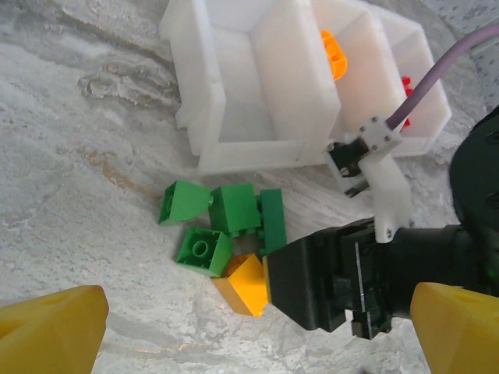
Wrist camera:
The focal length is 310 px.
Seen from the wrist camera, should the robot steer its gripper left or right to approach the green lego at pixel 205,253?
Answer:
Left.
If a rail moved the gripper sideways until it reached the green lego at pixel 205,253, would it carry the gripper left or right in the camera image?
Answer:
Left.
Suppose the image is rotated 180 degrees. Which of the orange lego at pixel 243,286 or the green brick at pixel 235,214 would end up nearer the top edge?
Answer:
The orange lego.
Suppose the wrist-camera picture is spun 180 degrees. Of the green brick at pixel 235,214 or the orange lego at pixel 243,286, which ends up closer to the image's bottom?
Answer:
The green brick.
